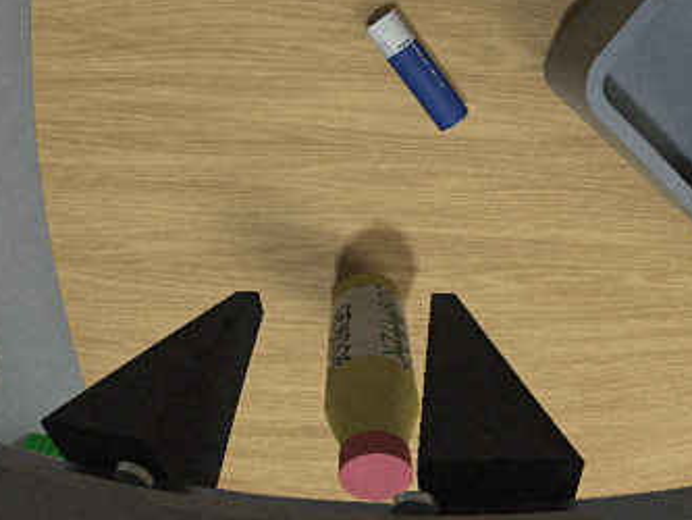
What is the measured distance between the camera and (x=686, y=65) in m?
0.255

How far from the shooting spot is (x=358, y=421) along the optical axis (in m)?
0.222

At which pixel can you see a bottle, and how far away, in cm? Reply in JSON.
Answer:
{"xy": [370, 387], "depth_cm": 23.2}

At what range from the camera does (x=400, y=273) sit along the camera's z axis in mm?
322

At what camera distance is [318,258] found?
31.9 centimetres

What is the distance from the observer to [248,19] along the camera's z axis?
260 millimetres

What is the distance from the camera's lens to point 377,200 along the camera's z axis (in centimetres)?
30.2

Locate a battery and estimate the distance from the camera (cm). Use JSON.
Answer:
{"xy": [416, 69], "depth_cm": 25.1}

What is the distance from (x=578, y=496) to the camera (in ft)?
1.377
